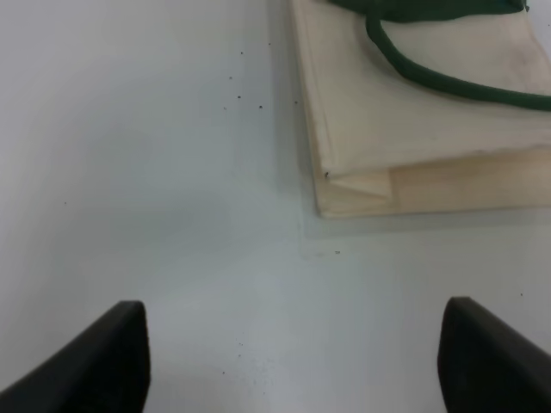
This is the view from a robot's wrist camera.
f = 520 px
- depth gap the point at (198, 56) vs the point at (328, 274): 13.9 cm
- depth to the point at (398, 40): 51.0 cm
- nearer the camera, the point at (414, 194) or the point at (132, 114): the point at (414, 194)
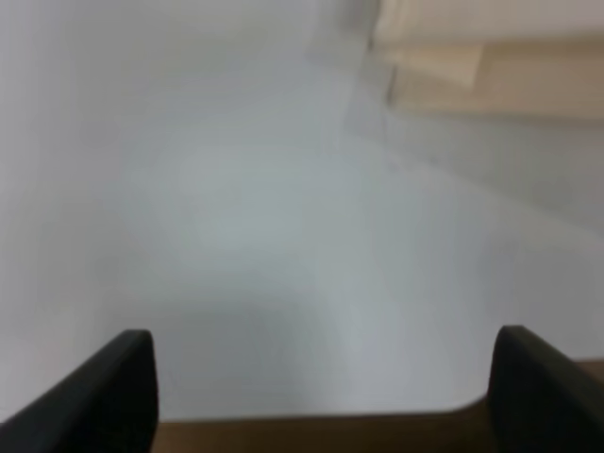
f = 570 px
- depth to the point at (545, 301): 33.7 cm
